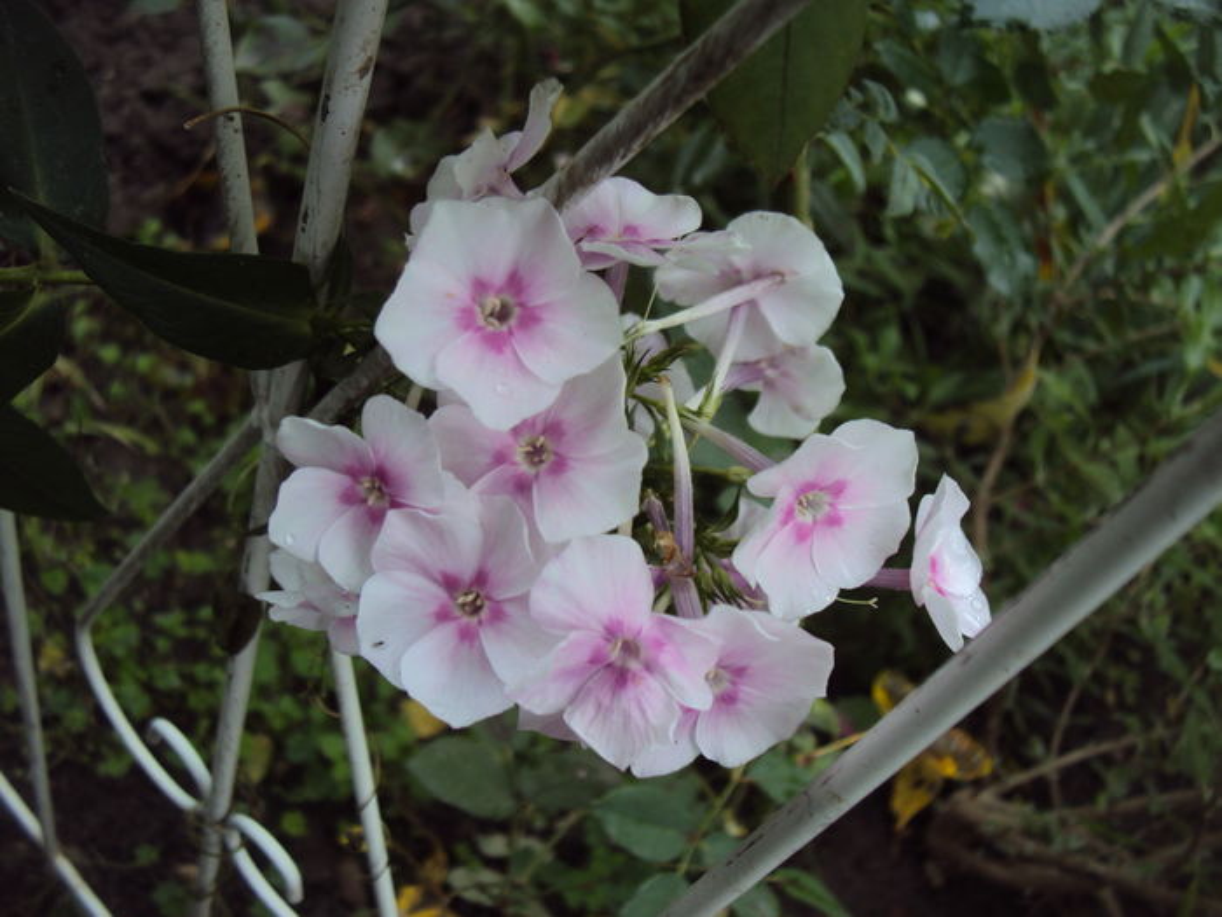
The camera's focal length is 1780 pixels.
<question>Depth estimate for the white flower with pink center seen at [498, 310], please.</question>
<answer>247 mm</answer>
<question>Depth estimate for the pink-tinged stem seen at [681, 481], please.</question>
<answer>262 mm</answer>
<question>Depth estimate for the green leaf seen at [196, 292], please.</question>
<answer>269 mm</answer>
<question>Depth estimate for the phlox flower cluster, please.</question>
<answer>250 mm</answer>
